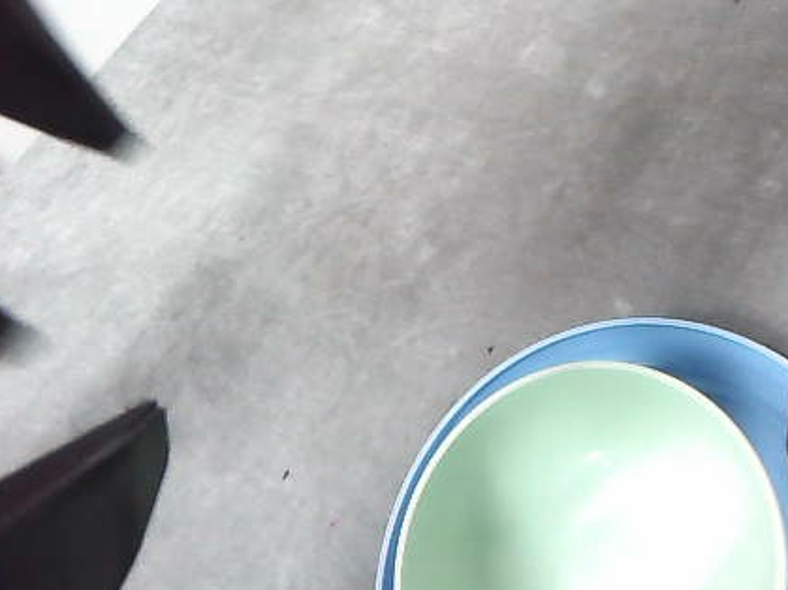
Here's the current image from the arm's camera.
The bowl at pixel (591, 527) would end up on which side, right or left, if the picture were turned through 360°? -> right
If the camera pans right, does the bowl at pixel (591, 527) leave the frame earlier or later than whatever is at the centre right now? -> later
